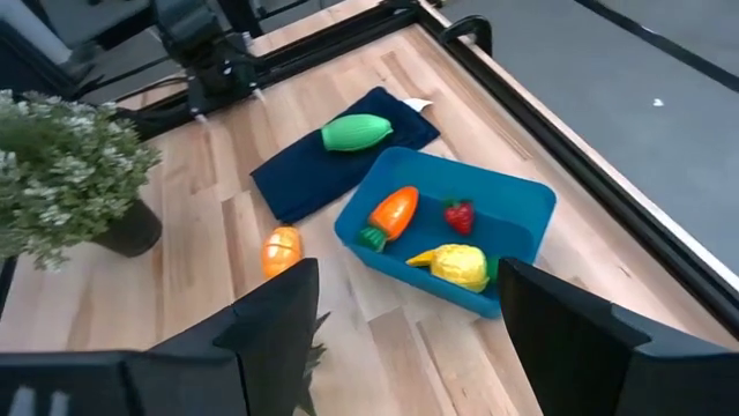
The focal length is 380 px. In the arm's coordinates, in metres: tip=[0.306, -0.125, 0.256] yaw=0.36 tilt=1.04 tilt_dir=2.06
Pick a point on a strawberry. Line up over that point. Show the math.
Strawberry: at (457, 213)
Going straight down, the gripper lands: below the picture
Error right in the picture ≈ 0.025 m
Error up in the picture ≈ 0.187 m
Picture right, in the arm's axes = (cos(yaw), sin(yaw)) = (cos(0.36), sin(0.36)) = (0.936, 0.352)
Picture up, in the arm's axes = (-sin(yaw), cos(yaw)) = (-0.352, 0.936)
Move = error right × picture right + error up × picture up = 0.025 × (0.936, 0.352) + 0.187 × (-0.352, 0.936) = (-0.042, 0.184) m
Goal = tip + move = (0.306, -0.125) + (-0.042, 0.184) = (0.264, 0.059) m
Distance to move = √((-0.042)² + 0.184²) = 0.189 m
Lined up to begin with (within 0.02 m)? 0.189 ≥ 0.02, so no
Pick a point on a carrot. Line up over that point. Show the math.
Carrot: at (388, 221)
Going straight down, the gripper lands: below the picture
Error right in the picture ≈ -0.048 m
Error up in the picture ≈ 0.184 m
Picture right, in the arm's axes = (cos(yaw), sin(yaw)) = (cos(0.36), sin(0.36)) = (0.936, 0.352)
Picture up, in the arm's axes = (-sin(yaw), cos(yaw)) = (-0.352, 0.936)
Move = error right × picture right + error up × picture up = -0.048 × (0.936, 0.352) + 0.184 × (-0.352, 0.936) = (-0.110, 0.155) m
Goal = tip + move = (0.306, -0.125) + (-0.110, 0.155) = (0.196, 0.030) m
Distance to move = √((-0.110)² + 0.155²) = 0.190 m
Lined up to begin with (within 0.02 m)? 0.190 ≥ 0.02, so no
